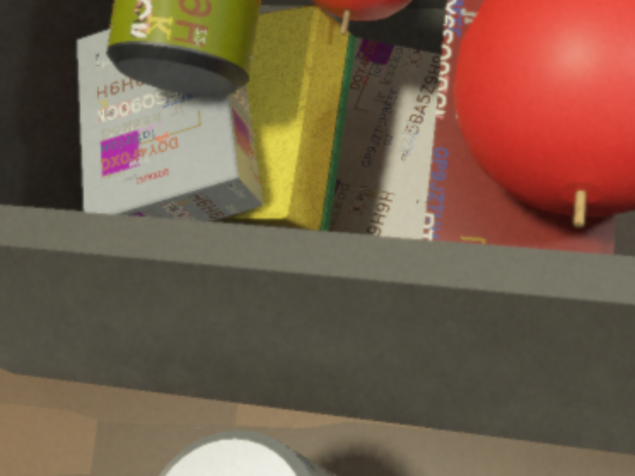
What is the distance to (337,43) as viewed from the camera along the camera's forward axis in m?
0.377

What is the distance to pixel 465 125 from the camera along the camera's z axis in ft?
0.809

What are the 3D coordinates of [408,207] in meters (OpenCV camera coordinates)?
(0.047, -0.016, 0.426)

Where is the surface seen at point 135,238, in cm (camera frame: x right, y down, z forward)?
(-4.9, 0.0, 22.8)

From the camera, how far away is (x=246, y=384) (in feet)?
1.244

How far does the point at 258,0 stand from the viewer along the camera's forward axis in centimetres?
31.6

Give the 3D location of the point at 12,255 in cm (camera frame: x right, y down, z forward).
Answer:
(-8.7, 0.5, 24.5)

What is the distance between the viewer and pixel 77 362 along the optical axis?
400mm

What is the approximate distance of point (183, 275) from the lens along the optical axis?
233 mm

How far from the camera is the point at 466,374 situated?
28.6 cm

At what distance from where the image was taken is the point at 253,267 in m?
0.217

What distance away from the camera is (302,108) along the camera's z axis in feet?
1.168
